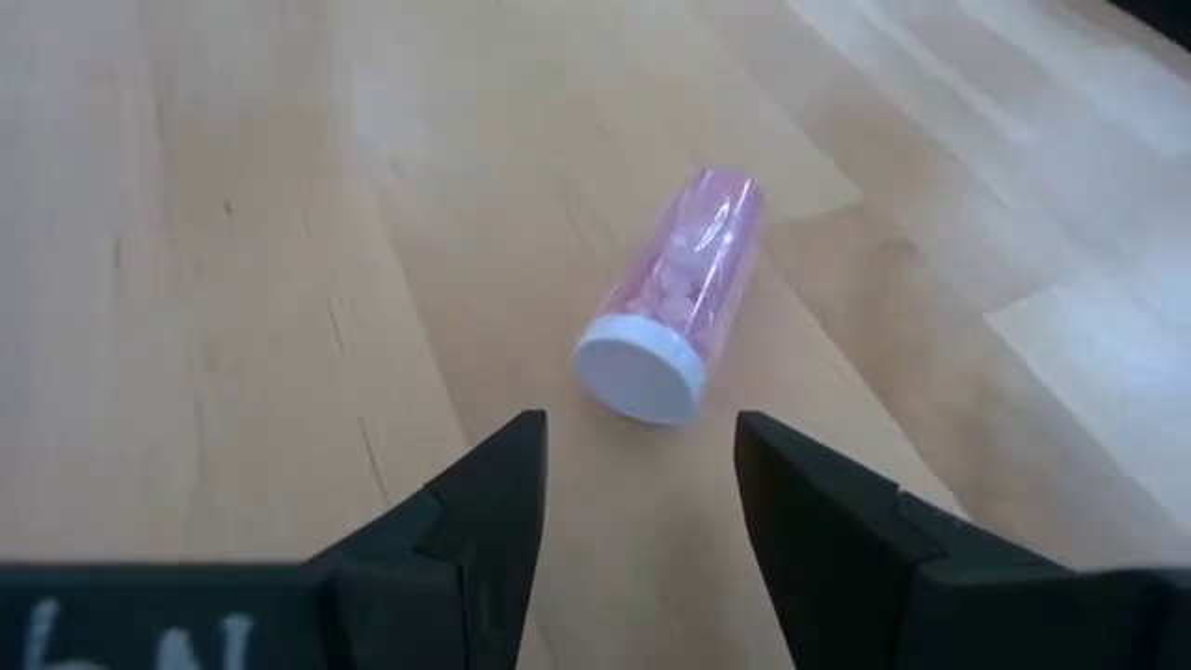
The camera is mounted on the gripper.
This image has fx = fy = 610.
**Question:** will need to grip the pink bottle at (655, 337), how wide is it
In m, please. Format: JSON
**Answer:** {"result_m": 0.025}

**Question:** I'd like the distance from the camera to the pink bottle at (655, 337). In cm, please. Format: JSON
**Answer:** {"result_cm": 11.8}

